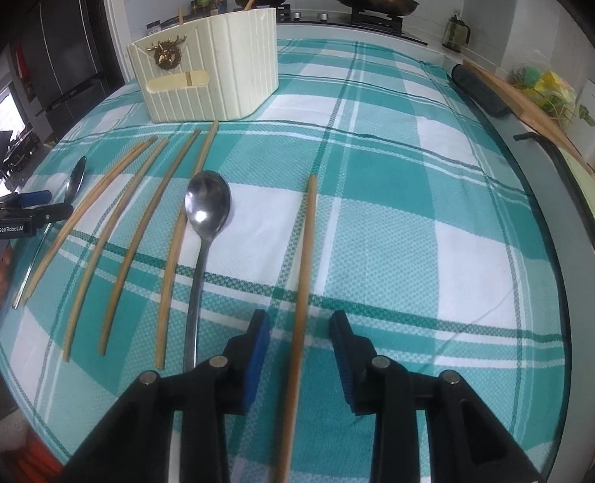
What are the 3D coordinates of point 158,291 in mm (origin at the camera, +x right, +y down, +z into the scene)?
(-89, 31, 132)

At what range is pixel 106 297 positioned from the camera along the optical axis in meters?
0.126

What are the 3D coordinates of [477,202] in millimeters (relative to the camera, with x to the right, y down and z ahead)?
(166, -39, 173)

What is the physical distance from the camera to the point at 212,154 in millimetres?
201

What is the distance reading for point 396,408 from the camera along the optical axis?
0.052m

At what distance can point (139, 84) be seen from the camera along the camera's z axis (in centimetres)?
19.8

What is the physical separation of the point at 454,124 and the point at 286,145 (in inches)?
9.79

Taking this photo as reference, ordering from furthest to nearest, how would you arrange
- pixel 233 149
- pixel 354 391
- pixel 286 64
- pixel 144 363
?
pixel 286 64 > pixel 233 149 > pixel 144 363 > pixel 354 391

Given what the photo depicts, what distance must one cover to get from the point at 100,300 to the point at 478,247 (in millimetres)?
286

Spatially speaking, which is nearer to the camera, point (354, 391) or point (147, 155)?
point (354, 391)

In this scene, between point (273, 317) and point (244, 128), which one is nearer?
point (273, 317)

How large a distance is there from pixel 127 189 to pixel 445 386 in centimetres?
25.8

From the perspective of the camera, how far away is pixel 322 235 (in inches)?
6.02

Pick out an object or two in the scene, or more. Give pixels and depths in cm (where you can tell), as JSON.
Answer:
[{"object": "single chopstick", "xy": [304, 272], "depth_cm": 13.9}, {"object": "holder", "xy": [209, 70], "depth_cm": 17.9}, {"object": "wooden board", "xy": [527, 108]}, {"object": "dark roll", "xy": [481, 89]}]

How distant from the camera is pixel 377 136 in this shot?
218mm

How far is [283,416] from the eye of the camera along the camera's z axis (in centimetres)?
9.6

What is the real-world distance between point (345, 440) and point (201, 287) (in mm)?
118

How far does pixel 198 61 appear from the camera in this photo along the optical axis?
0.171 metres
